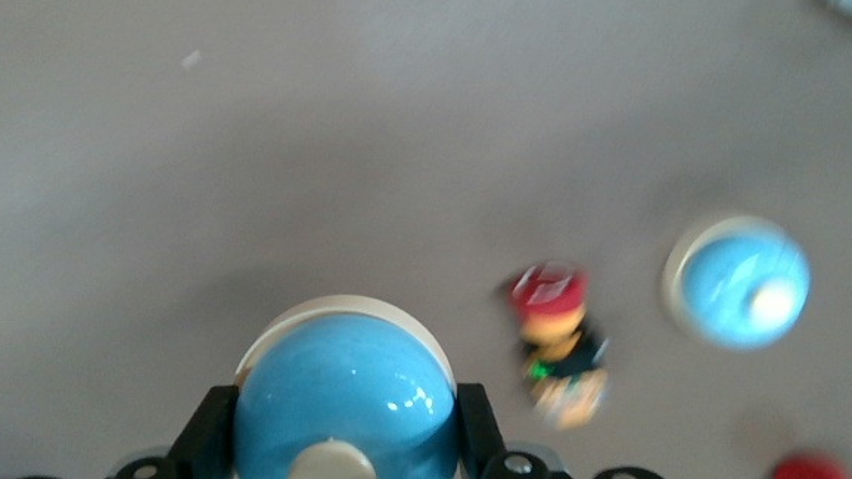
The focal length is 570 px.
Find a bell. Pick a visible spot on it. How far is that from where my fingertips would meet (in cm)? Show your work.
Where the fingertips would meet: pixel (346, 408), depth ≈ 16.4 cm
Bell: pixel (353, 383), depth ≈ 13.1 cm
Ahead = object depth - fingertip depth = 13.1 - 16.4 = -3.3 cm
Right of the fingertips ≈ 0.4 cm
Down from the fingertips ≈ -1.8 cm
Total distance = √(ahead² + right² + down²) = √((-3.3)² + 0.4² + (-1.8)²) = 3.8 cm
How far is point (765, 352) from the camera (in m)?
0.321
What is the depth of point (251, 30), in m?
0.283
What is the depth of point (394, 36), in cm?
28.4
